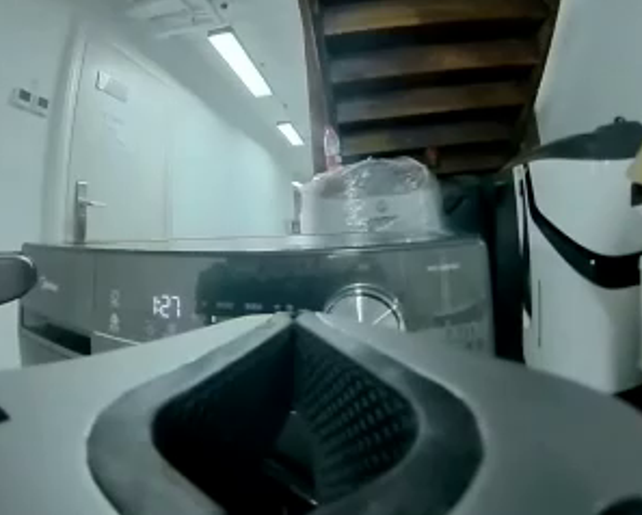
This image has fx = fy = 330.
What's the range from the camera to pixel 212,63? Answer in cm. 268.5 centimetres
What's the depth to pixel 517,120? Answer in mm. 1780 millimetres
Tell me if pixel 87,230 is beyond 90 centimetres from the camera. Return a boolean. true
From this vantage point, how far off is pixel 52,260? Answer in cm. 34.4 centimetres
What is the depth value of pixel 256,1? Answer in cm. 182.0 centimetres
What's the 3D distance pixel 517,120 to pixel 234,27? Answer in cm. 223.7 centimetres
